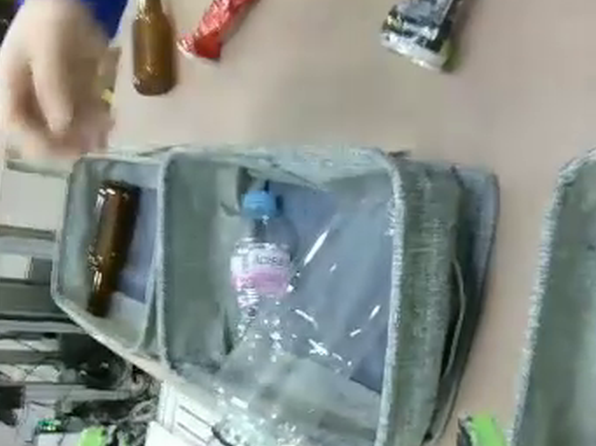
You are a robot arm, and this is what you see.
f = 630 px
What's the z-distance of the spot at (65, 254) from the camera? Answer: The spot at (65, 254) lies at roughly 87.7 centimetres from the camera.
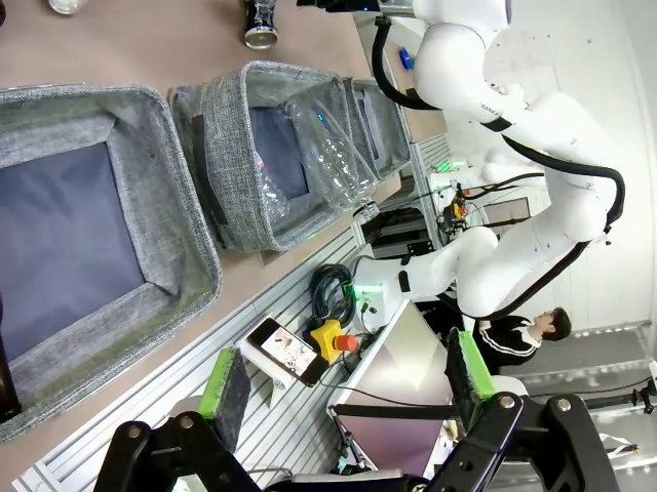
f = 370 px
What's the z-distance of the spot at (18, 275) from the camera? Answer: The spot at (18, 275) lies at roughly 23.9 centimetres from the camera.
